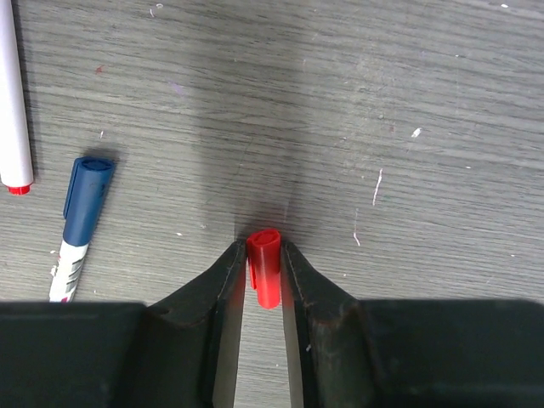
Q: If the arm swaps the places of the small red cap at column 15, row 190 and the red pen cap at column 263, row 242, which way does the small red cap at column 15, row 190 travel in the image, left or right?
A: right
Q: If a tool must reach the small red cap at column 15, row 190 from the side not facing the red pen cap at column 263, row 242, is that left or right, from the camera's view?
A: left
